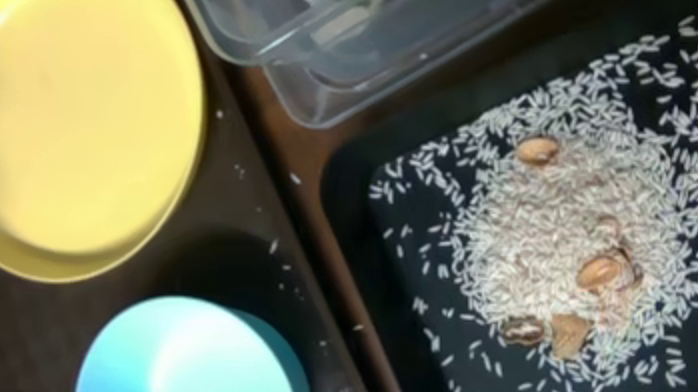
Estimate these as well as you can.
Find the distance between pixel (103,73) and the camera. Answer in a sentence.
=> From the viewpoint of this photo, pixel (103,73) is 37.3 centimeters away.
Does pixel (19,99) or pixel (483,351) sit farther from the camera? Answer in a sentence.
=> Of pixel (19,99) and pixel (483,351), the more remote from the camera is pixel (19,99).
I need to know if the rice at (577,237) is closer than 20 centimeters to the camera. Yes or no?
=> no
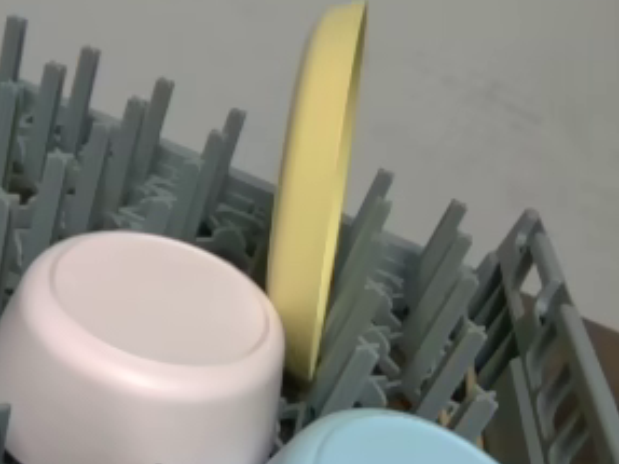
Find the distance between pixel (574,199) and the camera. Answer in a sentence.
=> From the viewpoint of this photo, pixel (574,199) is 59.7 centimeters away.
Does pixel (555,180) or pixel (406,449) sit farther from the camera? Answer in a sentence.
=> Of pixel (555,180) and pixel (406,449), the more remote from the camera is pixel (555,180).
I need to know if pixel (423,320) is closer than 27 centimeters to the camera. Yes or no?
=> no
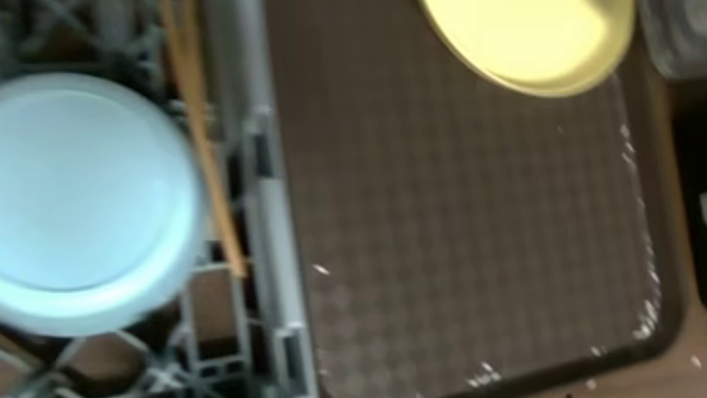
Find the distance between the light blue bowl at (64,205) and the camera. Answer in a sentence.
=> From the viewpoint of this photo, the light blue bowl at (64,205) is 24.4 centimeters away.
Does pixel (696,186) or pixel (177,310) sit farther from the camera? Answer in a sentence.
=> Of pixel (696,186) and pixel (177,310), the more remote from the camera is pixel (696,186).
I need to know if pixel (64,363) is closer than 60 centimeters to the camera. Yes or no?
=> yes
